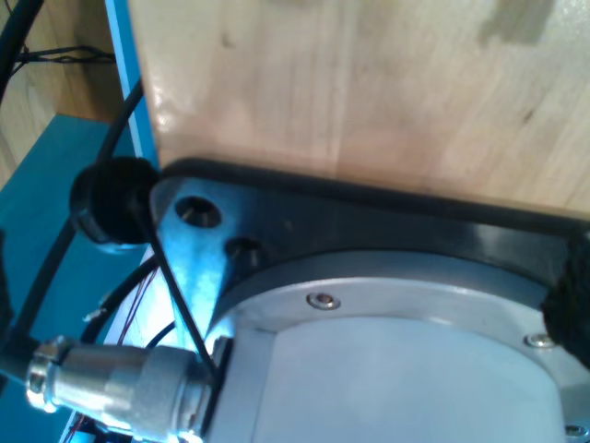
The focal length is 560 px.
Pixel (202,341) sits 15.2 centimetres from the camera.
The range from the camera to pixel (430,377) is 12.6 centimetres.
Looking through the camera, pixel (87,366) is about 15.0 centimetres away.
